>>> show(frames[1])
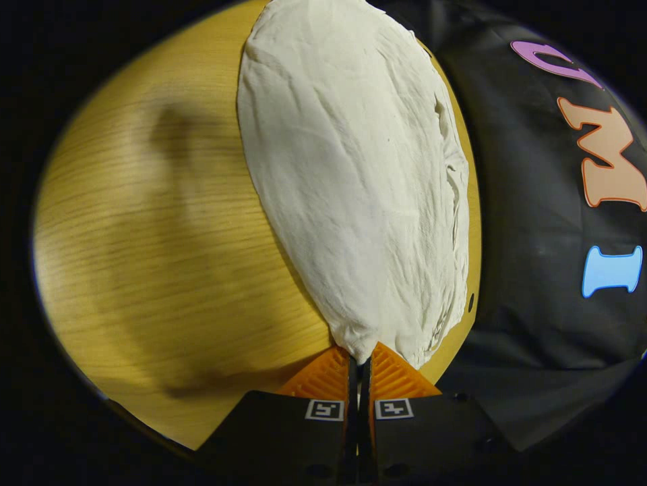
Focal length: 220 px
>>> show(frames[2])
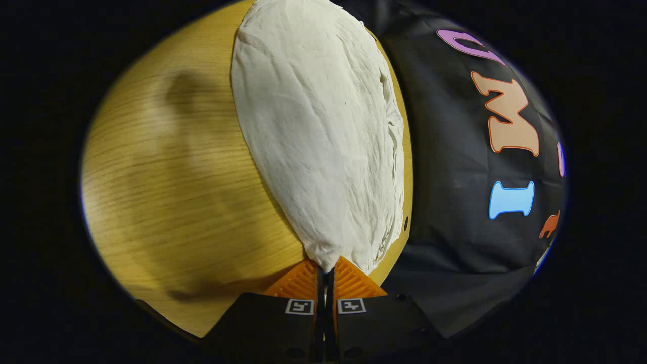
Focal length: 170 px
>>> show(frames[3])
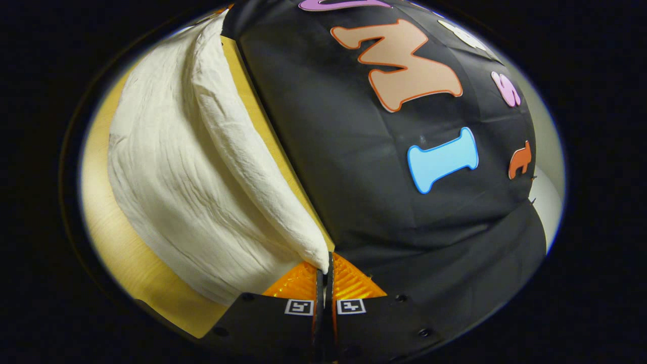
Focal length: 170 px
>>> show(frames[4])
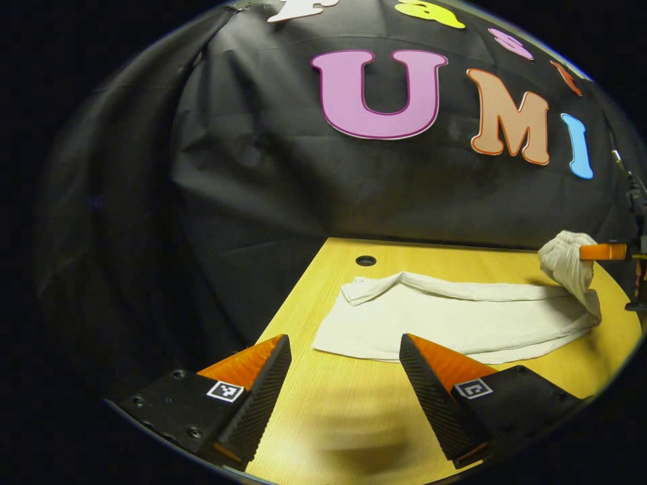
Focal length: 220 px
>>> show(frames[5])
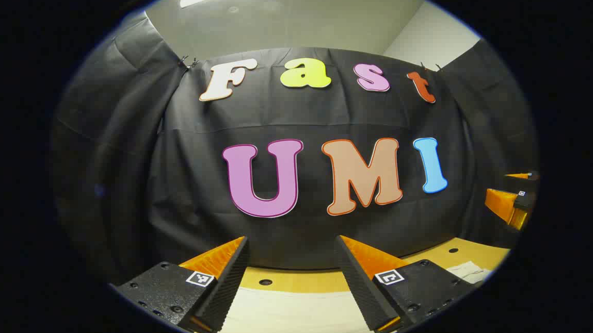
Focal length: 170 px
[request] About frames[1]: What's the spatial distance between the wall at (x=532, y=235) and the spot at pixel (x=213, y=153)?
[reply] Looks like 665 mm.
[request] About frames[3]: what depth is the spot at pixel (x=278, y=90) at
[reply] The spot at pixel (x=278, y=90) sits about 398 mm away.
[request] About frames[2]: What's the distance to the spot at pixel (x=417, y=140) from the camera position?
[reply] It's roughly 534 mm from the lens.
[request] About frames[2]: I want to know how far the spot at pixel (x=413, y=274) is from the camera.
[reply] Close to 615 mm.
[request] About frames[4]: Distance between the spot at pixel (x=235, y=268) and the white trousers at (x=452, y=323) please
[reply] Roughly 571 mm in a straight line.
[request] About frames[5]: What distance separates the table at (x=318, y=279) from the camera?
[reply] The camera is 495 mm from the table at (x=318, y=279).
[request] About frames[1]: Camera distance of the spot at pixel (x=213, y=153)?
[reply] 75 mm.
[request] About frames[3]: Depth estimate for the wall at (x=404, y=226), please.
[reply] Approximately 512 mm.
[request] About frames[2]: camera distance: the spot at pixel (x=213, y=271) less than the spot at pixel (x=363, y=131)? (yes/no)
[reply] Yes
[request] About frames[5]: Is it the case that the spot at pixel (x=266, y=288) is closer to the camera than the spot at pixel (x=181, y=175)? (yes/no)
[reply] Yes
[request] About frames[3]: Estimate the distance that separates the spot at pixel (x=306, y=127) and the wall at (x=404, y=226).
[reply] ~495 mm
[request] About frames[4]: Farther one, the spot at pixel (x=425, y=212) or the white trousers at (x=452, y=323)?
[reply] The spot at pixel (x=425, y=212) is the farther one.
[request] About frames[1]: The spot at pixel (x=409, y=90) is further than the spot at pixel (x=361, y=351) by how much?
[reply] Depth difference is 46 mm.
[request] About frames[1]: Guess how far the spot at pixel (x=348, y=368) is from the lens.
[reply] 94 mm from the camera.
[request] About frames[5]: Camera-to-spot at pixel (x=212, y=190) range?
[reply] About 553 mm from the camera.
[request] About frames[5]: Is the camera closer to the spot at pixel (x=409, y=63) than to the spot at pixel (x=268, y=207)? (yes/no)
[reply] No
